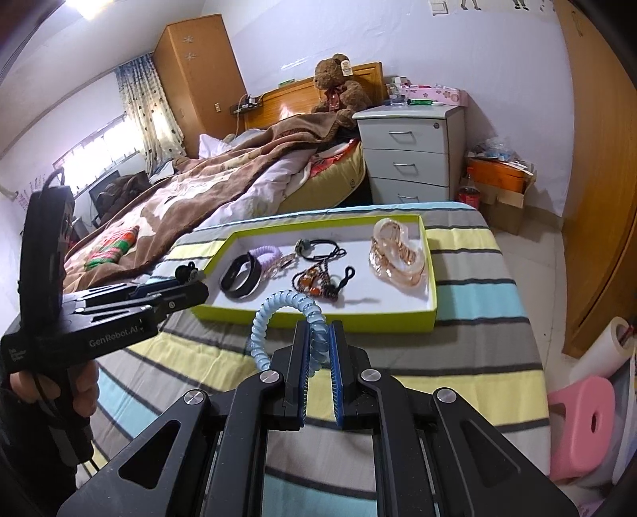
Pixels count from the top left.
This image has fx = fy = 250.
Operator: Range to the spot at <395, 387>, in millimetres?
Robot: 71 mm
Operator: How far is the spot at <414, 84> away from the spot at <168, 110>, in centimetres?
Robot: 247.5 cm
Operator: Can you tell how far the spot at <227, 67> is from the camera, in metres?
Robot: 1.633 m
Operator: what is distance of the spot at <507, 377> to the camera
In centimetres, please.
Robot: 14.1 cm
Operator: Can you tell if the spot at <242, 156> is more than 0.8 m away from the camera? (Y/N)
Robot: Y
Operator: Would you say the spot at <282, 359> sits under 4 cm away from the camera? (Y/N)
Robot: N
